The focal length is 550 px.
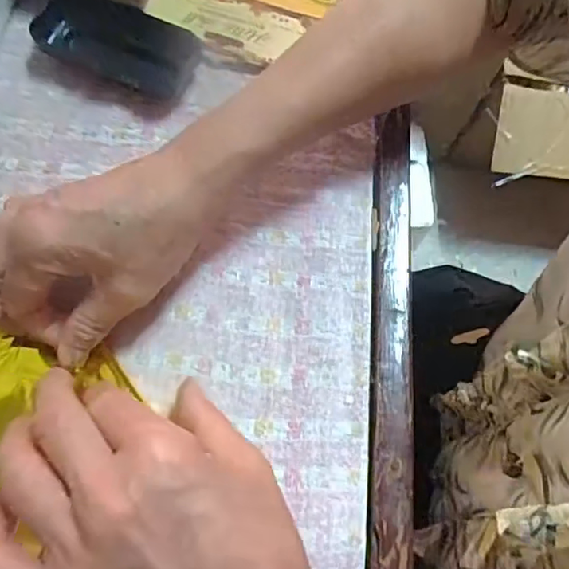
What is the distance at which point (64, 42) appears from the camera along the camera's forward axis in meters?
0.367

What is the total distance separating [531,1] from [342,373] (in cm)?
22.5

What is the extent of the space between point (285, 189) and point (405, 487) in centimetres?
19.3

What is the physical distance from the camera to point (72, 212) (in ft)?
0.838

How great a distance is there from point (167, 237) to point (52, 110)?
0.547ft

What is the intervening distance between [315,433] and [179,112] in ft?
0.757

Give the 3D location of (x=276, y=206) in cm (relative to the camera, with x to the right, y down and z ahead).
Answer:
(-0.5, -5.1, 35.3)

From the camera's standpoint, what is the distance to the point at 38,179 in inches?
13.66

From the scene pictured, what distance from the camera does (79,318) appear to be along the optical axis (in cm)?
28.7

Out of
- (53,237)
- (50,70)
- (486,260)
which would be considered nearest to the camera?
(53,237)

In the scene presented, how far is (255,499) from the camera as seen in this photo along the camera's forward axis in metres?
0.219

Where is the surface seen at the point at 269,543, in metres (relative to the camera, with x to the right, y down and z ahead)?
(-0.006, 0.097, 0.207)

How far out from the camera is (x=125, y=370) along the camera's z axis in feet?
1.015

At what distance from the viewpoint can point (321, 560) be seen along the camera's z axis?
0.276 m

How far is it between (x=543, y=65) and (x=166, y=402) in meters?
0.298

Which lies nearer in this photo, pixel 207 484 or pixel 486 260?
pixel 207 484

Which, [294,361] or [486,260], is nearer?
[294,361]

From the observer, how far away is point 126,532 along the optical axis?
0.623 feet

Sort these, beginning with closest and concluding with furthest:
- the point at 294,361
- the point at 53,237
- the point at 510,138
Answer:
the point at 53,237, the point at 294,361, the point at 510,138

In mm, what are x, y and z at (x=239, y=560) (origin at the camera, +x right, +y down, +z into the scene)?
(-16, 99, 198)

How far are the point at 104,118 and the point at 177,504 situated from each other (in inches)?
10.48

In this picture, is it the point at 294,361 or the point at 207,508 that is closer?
the point at 207,508

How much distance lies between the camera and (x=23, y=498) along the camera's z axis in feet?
0.688
